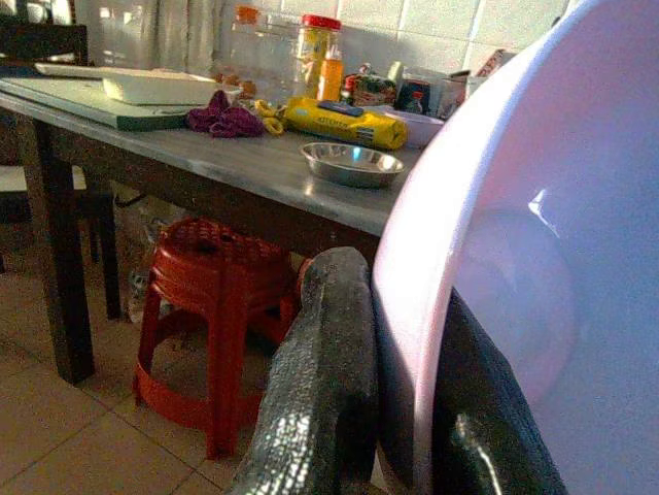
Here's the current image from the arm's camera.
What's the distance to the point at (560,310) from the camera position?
About 141 mm.
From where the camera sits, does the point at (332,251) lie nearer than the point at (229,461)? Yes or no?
yes
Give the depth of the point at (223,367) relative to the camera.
The depth is 866 mm.
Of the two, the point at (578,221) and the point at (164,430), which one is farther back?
I think the point at (164,430).
